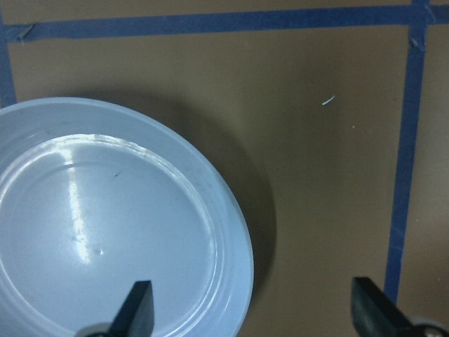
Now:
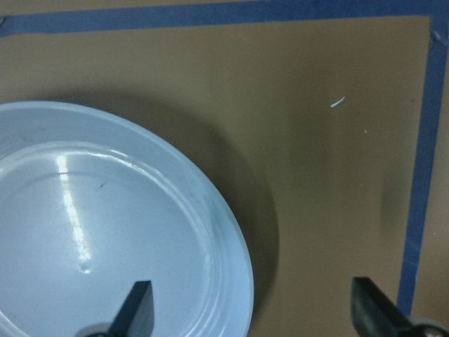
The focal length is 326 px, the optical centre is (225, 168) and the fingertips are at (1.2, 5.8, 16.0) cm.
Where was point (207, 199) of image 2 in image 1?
[212, 187]
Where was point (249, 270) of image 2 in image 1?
[249, 252]
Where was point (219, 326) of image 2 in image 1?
[221, 305]
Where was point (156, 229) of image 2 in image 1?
[165, 215]
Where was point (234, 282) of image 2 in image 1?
[236, 264]
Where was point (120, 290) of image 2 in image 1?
[131, 272]
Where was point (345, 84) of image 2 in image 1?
[335, 84]
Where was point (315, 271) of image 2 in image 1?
[310, 256]
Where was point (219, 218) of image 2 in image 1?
[223, 205]
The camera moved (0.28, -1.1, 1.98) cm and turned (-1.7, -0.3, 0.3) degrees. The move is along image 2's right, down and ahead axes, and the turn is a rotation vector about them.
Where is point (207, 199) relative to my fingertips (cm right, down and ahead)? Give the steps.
Same point in image 1: (212, 187)
Lens distortion: small
Corrected for the turn = (212, 187) rotated by (1.7, 0.3, -0.3) degrees = (214, 177)
Shift in y = 177 − 199 = -22 px
Pixels from centre = 177 − 168 = 9 px
Depth = (focal length × move down − pixels from centre × move ahead) ÷ shift = (326 × (-1.1) − 9 × 1.98) ÷ (-22) = (-358.6 − 17.82) ÷ (-22) = -376.42 ÷ (-22) = 17.1 cm
Right of the camera = (x − centre x) × depth ÷ focal length = (207 − 225) × 17.1 ÷ 326 = -0.9 cm
Down from the camera = (y − centre y) × depth ÷ focal length = (199 − 168) × 17.1 ÷ 326 = 1.6 cm
From the fingertips = (right, down, depth) − fingertips = (-0.9, 1.6, 17.1) − (1.2, 5.8, 16.0) = (-2.1, -4.2, 1.1) cm
Between the fingers? no
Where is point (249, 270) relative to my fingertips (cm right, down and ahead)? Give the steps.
Same point in image 1: (249, 252)
Lens distortion: small
Corrected for the turn = (249, 252) rotated by (1.7, 0.3, -0.3) degrees = (251, 242)
Shift in y = 242 − 270 = -28 px
Pixels from centre = 242 − 168 = 74 px
Depth = (focal length × move down − pixels from centre × move ahead) ÷ shift = (326 × (-1.1) − 74 × 1.98) ÷ (-28) = (-358.6 − 146.52) ÷ (-28) = -505.12 ÷ (-28) = 18.0 cm
Right of the camera = (x − centre x) × depth ÷ focal length = (249 − 225) × 18.0 ÷ 326 = 1.3 cm
Down from the camera = (y − centre y) × depth ÷ focal length = (270 − 168) × 18.0 ÷ 326 = 5.6 cm
From the fingertips = (right, down, depth) − fingertips = (1.3, 5.6, 18.0) − (1.2, 5.8, 16.0) = (0.1, -0.2, 2.0) cm
Between the fingers? no
